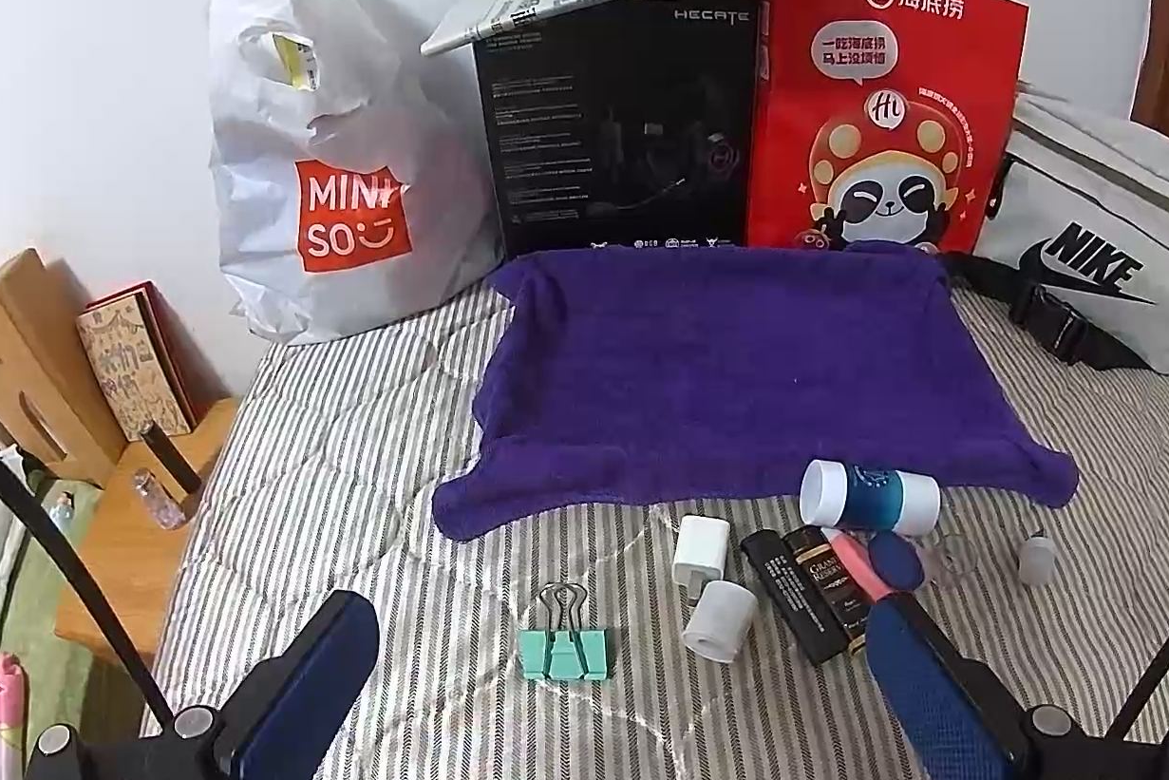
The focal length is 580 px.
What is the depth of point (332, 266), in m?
0.382
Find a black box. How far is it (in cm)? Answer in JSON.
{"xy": [620, 109], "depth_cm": 39.4}
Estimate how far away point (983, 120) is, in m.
0.376
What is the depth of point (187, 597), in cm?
29.4
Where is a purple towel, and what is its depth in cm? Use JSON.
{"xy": [641, 375], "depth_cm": 39.9}
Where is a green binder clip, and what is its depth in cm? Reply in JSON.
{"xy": [567, 655], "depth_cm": 26.5}
